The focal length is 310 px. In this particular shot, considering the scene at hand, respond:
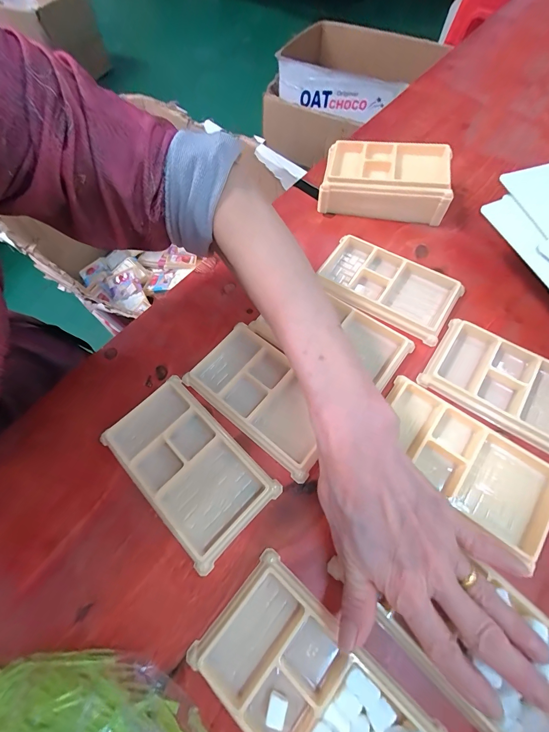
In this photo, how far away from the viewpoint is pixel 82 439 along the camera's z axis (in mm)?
262

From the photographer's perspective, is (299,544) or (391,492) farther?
(299,544)

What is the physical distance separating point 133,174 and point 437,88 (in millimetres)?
575

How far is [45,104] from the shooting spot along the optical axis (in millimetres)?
159

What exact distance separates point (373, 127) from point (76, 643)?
0.711 meters

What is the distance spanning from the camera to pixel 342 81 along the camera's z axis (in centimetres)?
110.2

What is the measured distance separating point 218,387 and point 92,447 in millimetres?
116

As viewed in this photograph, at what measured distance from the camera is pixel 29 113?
0.157 metres

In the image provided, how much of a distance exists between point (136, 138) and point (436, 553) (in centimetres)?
30.0

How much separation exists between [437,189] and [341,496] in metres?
0.325

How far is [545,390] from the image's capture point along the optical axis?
268 mm

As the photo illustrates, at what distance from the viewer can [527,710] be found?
17.3cm

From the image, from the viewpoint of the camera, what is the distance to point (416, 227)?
35.6 cm

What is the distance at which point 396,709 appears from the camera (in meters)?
0.174

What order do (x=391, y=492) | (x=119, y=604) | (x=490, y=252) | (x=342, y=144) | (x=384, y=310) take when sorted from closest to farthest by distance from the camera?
(x=391, y=492), (x=119, y=604), (x=384, y=310), (x=490, y=252), (x=342, y=144)

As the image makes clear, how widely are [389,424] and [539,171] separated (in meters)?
0.336

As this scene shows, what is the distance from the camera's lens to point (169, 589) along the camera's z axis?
213mm

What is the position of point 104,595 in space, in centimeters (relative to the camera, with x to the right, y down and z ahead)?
(-11.7, 15.9, 21.1)

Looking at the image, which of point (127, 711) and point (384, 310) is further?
point (384, 310)

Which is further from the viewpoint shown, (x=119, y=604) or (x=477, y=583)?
(x=119, y=604)

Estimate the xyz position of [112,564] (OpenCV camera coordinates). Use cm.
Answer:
(-11.5, 14.1, 21.8)

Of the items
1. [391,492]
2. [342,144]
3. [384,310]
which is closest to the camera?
[391,492]

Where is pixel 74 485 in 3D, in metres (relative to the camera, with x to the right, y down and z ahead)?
(-0.161, 0.096, 0.246)
